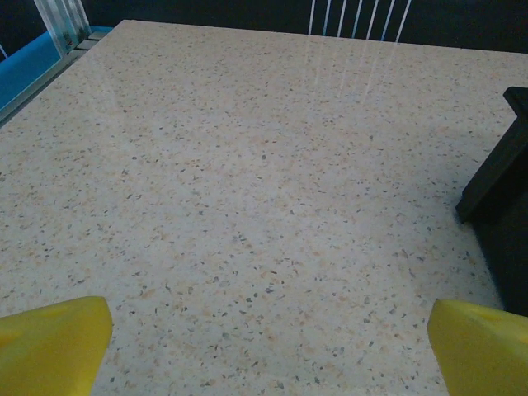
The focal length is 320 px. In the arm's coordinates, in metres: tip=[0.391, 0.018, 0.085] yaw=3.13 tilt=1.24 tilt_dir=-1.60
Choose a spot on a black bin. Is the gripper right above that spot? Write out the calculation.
Black bin: pixel (499, 177)
Going straight down, the gripper lands at: (259, 383)
Offset right in the image ≈ 0.133 m
Offset up in the image ≈ 0.095 m
Image right, in the arm's axes = (cos(yaw), sin(yaw)) = (cos(3.13), sin(3.13)) = (-1.000, 0.012)
Image up, in the arm's axes = (-sin(yaw), cos(yaw)) = (-0.012, -1.000)
Move = offset right × image right + offset up × image up = 0.133 × (-1.000, 0.012) + 0.095 × (-0.012, -1.000) = (-0.134, -0.093) m
New position = tip + move = (0.391, 0.018) + (-0.134, -0.093) = (0.257, -0.075) m
Length of the move = √((-0.134)² + (-0.093)²) = 0.163 m
Lined up (within 0.02 m)? 0.163 ≥ 0.02, so no
